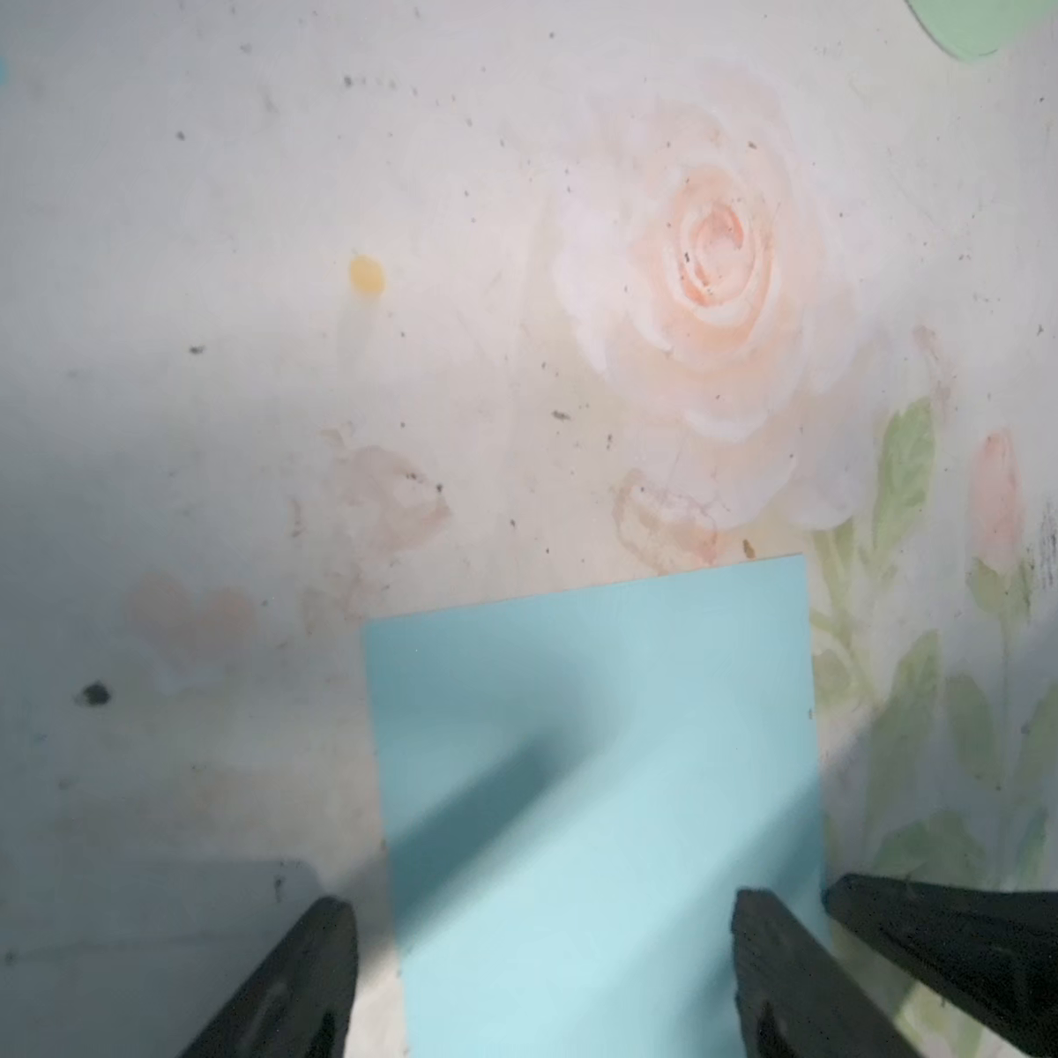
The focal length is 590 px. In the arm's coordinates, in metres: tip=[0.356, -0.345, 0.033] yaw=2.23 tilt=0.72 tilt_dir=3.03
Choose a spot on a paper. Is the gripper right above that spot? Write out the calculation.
Paper: at (594, 729)
Spot straight below the gripper: (492, 856)
Error right in the image: about 0.023 m
Error up in the image: about 0.019 m
Image right, in the arm's axes = (cos(yaw), sin(yaw)) = (cos(2.23), sin(2.23)) = (-0.612, 0.790)
Image up, in the arm's axes = (-sin(yaw), cos(yaw)) = (-0.790, -0.612)
Move = error right * image right + error up * image up = 0.023 * (-0.612, 0.790) + 0.019 * (-0.790, -0.612) = (-0.029, 0.007) m
Target = tip + move = (0.356, -0.345) + (-0.029, 0.007) = (0.327, -0.338) m
Length of the move = sqrt((-0.029)^2 + 0.007^2) = 0.030 m
Lined up (within 0.02 m)? 0.030 >= 0.02, so no
